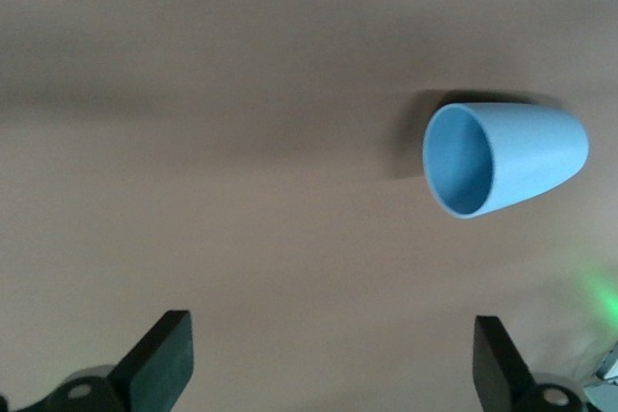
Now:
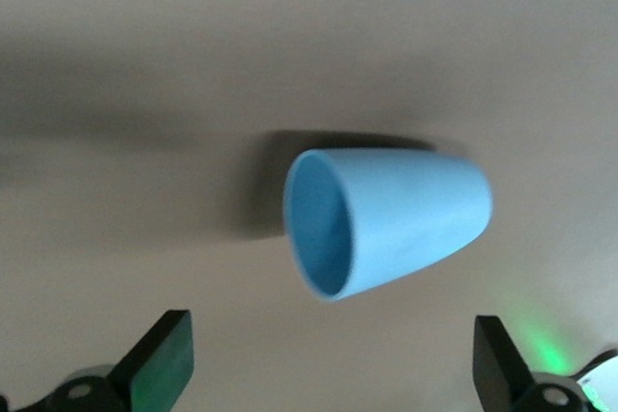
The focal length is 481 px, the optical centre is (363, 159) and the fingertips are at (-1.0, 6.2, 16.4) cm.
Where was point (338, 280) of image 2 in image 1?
[477, 200]
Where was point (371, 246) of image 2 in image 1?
[505, 173]
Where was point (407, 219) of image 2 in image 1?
[529, 154]
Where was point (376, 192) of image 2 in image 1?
[507, 134]
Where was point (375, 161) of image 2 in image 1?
[502, 112]
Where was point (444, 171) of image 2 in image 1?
[554, 120]
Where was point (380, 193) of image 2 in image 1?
[510, 134]
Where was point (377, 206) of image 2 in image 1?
[509, 144]
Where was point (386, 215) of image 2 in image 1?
[515, 151]
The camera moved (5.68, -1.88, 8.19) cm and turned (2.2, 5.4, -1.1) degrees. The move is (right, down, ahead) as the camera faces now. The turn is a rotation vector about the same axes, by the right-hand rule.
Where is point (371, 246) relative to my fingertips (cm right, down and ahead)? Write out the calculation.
Match in image 1: (505, 173)
Lens distortion: small
Corrected for the turn = (505, 173) rotated by (-2.2, -5.4, 1.1) degrees = (457, 193)
Parallax in x = 457 - 371 = 86 px
Pixels from centre = 457 - 363 = 94 px
Depth = (focal length * move right - pixels from centre * move ahead) / parallax = (481 * 5.68 - 94 * 8.19) / 86 = (2732.08 - 769.86) / 86 = 1962.22 / 86 = 22.8 cm
Right of the camera = (x - centre x) * depth / focal length = (371 - 363) * 22.8 / 481 = 0.4 cm
Down from the camera = (y - centre y) * depth / focal length = (246 - 159) * 22.8 / 481 = 4.1 cm
Offset = (right, down, depth) - fingertips = (0.4, 4.1, 22.8) - (-1.0, 6.2, 16.4) = (1.4, -2.1, 6.4) cm
If I closed now, would that point be between the fingertips? no
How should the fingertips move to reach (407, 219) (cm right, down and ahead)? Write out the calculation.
Match in image 1: (529, 154)
Lens distortion: small
Corrected for the turn = (529, 154) rotated by (-2.2, -5.4, 1.1) degrees = (480, 175)
Parallax in x = 480 - 407 = 73 px
Pixels from centre = 480 - 363 = 117 px
Depth = (focal length * move right - pixels from centre * move ahead) / parallax = (481 * 5.68 - 117 * 8.19) / 73 = (2732.08 - 958.23) / 73 = 1773.85 / 73 = 24.3 cm
Right of the camera = (x - centre x) * depth / focal length = (407 - 363) * 24.3 / 481 = 2.2 cm
Down from the camera = (y - centre y) * depth / focal length = (219 - 159) * 24.3 / 481 = 3.0 cm
Offset = (right, down, depth) - fingertips = (2.2, 3.0, 24.3) - (-1.0, 6.2, 16.4) = (3.2, -3.2, 7.9) cm
If I closed now, would that point be between the fingertips? no
